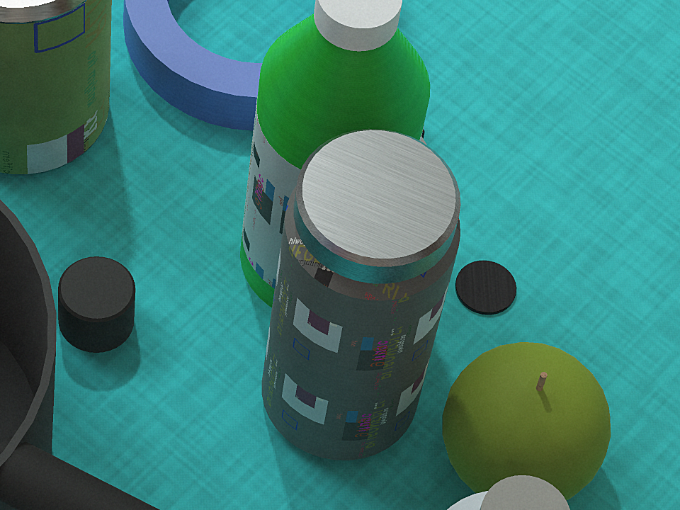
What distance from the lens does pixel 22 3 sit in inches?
34.64

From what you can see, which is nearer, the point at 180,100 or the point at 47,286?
the point at 47,286

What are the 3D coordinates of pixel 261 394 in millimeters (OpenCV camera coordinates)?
(-31, 55, 927)

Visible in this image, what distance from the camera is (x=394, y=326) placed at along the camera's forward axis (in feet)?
2.707

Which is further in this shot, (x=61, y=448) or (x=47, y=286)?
(x=61, y=448)

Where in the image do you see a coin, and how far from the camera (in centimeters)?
[485,287], 96.1 centimeters

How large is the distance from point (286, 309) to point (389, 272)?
2.41 inches

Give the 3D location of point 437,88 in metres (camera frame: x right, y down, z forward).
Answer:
(0.042, -0.072, 1.015)

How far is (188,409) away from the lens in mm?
920

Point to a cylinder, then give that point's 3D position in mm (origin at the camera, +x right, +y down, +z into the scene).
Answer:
(96, 304), at (-94, 19, 911)

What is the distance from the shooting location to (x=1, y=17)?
2.885ft

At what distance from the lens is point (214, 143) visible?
0.989 metres

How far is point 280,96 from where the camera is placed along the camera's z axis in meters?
0.848

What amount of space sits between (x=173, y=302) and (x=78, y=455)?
78 millimetres

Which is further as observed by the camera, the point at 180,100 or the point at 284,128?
the point at 180,100

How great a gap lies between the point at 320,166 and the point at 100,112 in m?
0.183

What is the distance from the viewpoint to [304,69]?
83.8 cm

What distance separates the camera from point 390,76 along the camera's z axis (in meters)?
0.838

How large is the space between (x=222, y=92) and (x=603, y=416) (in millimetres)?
216
